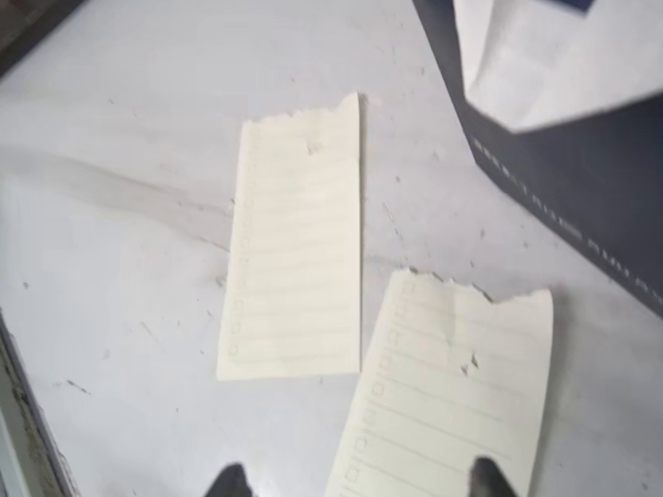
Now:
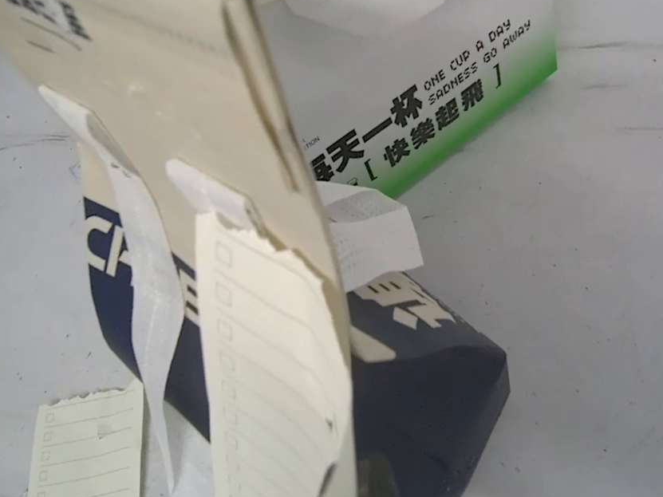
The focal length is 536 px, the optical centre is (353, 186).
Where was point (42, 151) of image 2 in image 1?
out of view
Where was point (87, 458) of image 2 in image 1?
[296, 172]
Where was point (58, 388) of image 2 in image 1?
[261, 113]
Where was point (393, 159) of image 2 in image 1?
out of view
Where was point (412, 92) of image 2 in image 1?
out of view
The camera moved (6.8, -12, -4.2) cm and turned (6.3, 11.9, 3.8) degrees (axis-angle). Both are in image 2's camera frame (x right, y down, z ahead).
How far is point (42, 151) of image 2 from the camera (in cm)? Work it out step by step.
In image 1: out of view, so can't triangulate
Depth ~ 45.8 cm
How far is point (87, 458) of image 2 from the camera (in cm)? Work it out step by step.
In image 1: (296, 172)
Lens distortion: small, but non-square pixels can throw off triangulation
Depth ~ 31.2 cm
